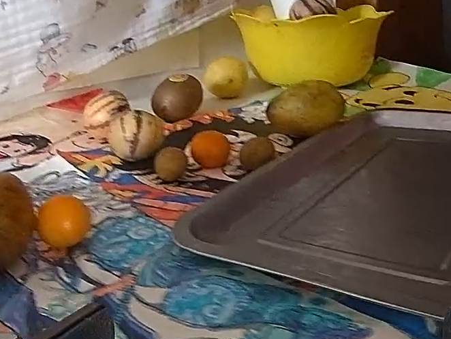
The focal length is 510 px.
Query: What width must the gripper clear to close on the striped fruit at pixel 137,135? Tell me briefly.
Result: I'd say 5.0 centimeters.
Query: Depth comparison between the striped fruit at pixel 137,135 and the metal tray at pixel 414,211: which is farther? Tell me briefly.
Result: The farther one is the striped fruit.
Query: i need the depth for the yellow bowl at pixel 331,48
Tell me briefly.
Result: Approximately 59.8 centimeters.
